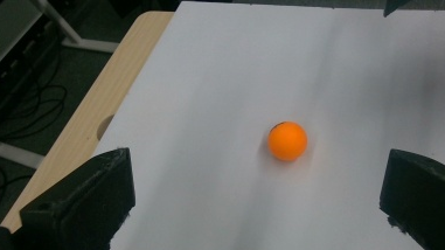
[request] the depth at the ball at (288, 140)? [centimetres] Number only.
[reply] 24.7
[request] What does the ball at (288, 140) measure across? [centimetres] Number only.
[reply] 3.9
